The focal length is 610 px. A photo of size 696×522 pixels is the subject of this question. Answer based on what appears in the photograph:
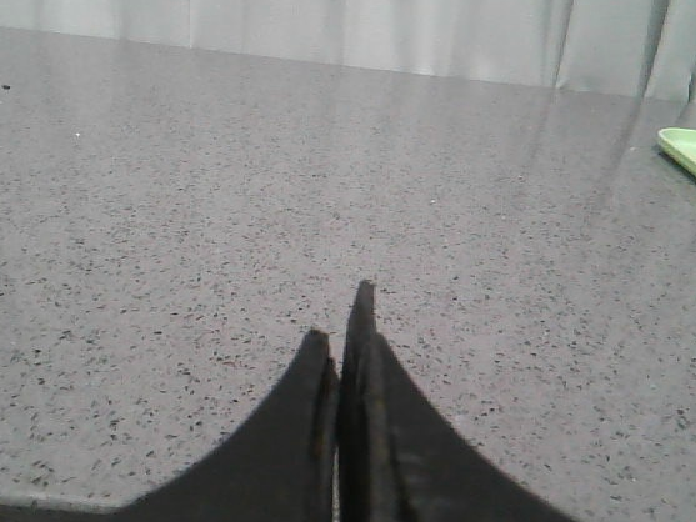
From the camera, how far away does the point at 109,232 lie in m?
0.318

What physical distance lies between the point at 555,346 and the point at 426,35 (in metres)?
0.551

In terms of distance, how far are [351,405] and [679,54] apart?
0.771 m

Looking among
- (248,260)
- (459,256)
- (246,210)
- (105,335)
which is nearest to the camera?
(105,335)

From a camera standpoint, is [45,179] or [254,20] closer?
[45,179]

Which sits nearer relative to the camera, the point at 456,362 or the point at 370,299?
the point at 370,299

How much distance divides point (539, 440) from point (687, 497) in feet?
0.156

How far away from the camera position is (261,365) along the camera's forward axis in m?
0.238

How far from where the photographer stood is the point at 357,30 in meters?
0.726

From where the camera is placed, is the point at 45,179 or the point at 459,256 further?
the point at 45,179

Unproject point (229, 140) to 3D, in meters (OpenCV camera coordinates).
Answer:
(-0.090, -0.092, 0.463)

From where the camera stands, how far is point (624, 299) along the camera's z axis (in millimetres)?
308

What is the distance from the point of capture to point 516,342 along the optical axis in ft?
0.873

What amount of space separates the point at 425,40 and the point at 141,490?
648 millimetres

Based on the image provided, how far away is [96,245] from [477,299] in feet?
0.621

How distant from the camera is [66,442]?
0.650 ft

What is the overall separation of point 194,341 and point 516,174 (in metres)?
0.297

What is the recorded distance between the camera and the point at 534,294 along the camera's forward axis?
0.993 ft

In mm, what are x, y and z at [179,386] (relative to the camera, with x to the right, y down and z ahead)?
(-61, 45, 224)

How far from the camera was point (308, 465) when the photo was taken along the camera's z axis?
7.2 cm

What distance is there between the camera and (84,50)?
68.0 cm

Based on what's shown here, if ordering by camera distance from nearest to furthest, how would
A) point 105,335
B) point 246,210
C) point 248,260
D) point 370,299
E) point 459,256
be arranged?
point 370,299, point 105,335, point 248,260, point 459,256, point 246,210

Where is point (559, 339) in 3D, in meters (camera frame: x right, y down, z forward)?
(0.093, 0.034, 0.272)
